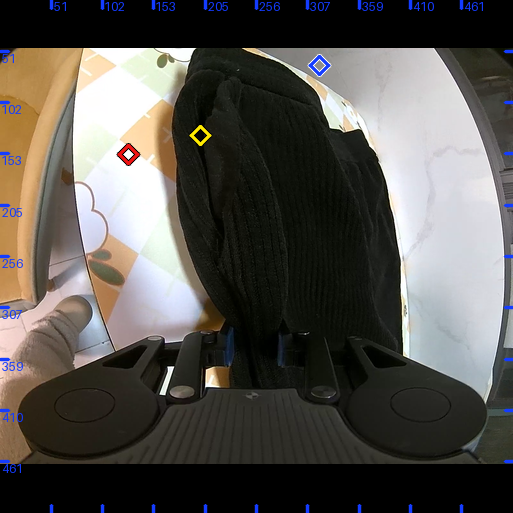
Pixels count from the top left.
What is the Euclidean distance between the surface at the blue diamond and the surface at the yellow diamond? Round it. 25 inches
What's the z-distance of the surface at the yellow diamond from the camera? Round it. 5 inches
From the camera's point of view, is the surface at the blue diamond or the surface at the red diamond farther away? The surface at the blue diamond
